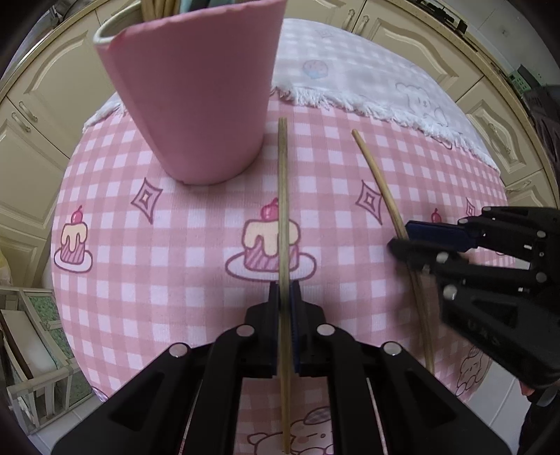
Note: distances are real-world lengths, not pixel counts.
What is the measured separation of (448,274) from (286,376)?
0.332 ft

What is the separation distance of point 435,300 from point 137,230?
0.207 m

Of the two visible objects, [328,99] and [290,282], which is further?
[328,99]

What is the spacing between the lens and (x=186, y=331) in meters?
0.099

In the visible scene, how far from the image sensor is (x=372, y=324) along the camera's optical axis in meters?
0.116

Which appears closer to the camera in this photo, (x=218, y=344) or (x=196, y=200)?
(x=218, y=344)

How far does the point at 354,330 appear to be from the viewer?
0.113 m

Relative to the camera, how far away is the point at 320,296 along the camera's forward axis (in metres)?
0.115

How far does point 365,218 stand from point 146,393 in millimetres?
140

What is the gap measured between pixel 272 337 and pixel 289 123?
0.430ft

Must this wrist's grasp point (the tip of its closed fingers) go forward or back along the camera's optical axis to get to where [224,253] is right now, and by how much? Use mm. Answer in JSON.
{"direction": "back", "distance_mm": 19}

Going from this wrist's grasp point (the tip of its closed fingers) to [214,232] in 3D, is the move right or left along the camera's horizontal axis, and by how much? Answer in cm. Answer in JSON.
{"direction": "left", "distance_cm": 3.7}

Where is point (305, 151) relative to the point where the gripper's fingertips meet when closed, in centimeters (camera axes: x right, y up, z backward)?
(1.5, 8.8, -0.2)

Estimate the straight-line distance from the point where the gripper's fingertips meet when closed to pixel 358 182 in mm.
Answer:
85

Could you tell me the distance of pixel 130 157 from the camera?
0.371 ft

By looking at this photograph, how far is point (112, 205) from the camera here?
0.105 metres

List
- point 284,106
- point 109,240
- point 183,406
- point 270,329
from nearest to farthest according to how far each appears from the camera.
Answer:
point 183,406
point 270,329
point 109,240
point 284,106

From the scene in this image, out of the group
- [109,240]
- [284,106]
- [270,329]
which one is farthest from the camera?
[284,106]

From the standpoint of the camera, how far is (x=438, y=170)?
0.153m

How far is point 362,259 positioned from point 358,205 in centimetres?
3.4

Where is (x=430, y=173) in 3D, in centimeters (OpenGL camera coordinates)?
(12.9, 5.3, -15.0)

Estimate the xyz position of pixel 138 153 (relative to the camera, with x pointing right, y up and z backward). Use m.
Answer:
(-0.097, 0.055, -0.115)

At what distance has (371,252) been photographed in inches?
4.90

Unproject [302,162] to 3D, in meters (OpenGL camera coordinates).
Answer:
(0.013, 0.045, -0.130)

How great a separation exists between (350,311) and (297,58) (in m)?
0.214

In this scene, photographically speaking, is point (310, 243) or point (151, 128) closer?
point (151, 128)

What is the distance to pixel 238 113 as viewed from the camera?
7.6cm
